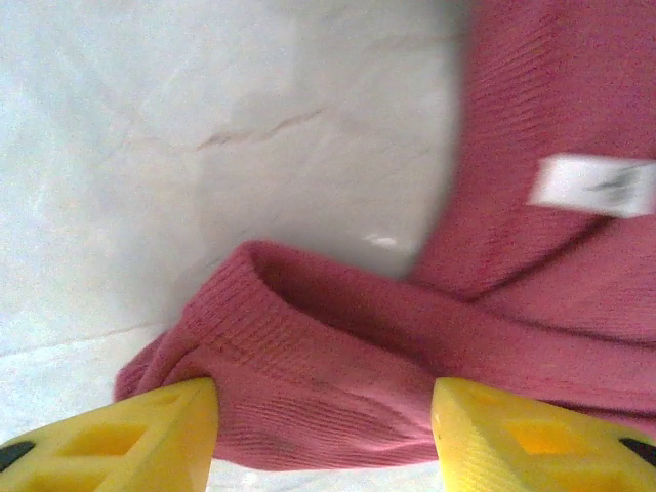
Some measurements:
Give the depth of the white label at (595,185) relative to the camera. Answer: 8.6cm
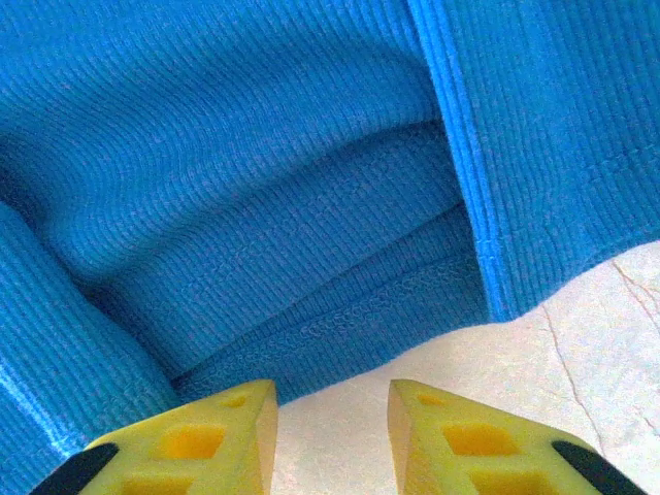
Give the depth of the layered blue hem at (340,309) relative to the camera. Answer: 9.6cm
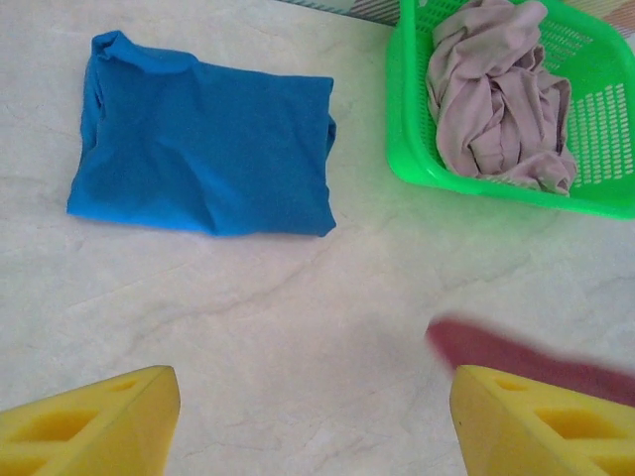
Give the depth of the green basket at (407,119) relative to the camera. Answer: 37.7cm
